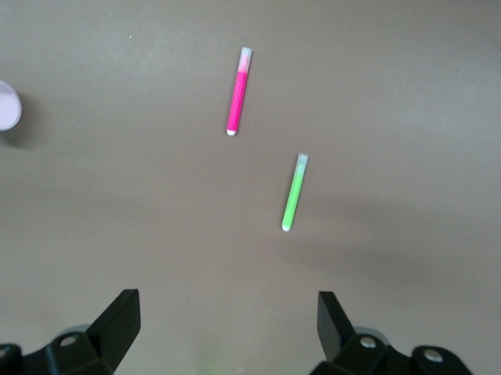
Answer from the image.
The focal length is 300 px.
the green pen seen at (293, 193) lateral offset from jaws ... 3.3 in to the right
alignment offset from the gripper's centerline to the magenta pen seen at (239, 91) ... 0.3 in to the left, 6.9 in up
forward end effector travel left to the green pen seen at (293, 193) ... 13.5 in
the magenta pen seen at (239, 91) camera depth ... 18.7 in
